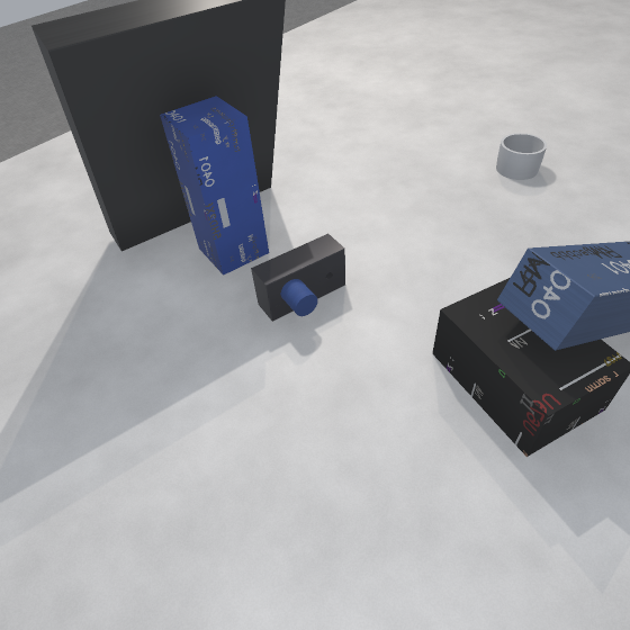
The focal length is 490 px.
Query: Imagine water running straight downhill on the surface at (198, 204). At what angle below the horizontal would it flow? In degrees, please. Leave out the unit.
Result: 89
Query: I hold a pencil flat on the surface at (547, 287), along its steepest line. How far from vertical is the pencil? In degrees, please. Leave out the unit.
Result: 20
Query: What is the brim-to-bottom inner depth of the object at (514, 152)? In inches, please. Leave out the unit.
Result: 0.9
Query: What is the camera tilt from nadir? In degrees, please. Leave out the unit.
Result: 43
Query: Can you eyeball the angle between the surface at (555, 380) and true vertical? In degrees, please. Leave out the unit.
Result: 90
